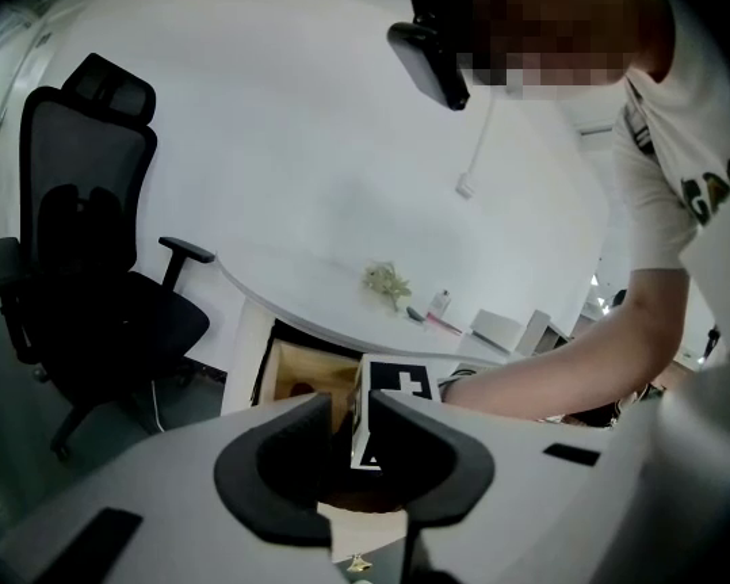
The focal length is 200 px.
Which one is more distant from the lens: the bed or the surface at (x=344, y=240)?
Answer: bed not visible
